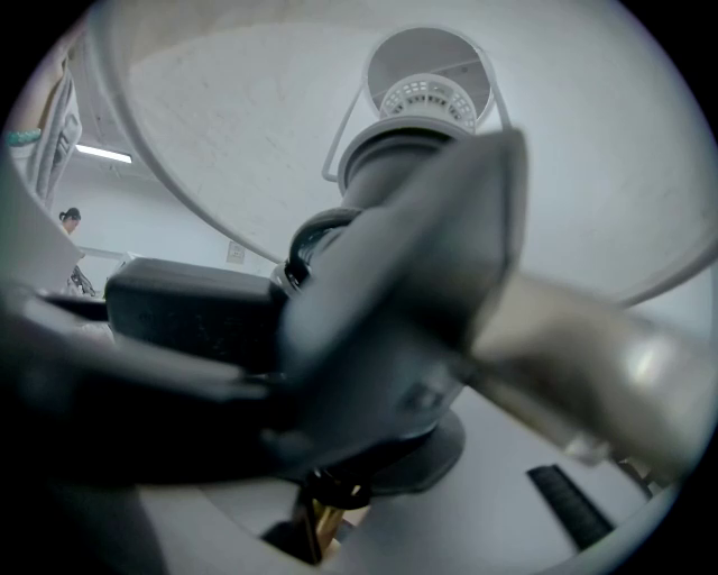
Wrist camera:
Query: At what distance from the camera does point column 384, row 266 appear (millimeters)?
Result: 68
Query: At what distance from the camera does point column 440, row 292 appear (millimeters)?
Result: 69
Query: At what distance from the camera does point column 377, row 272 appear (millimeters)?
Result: 68
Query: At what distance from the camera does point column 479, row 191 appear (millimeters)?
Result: 68
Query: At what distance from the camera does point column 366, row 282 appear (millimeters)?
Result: 68
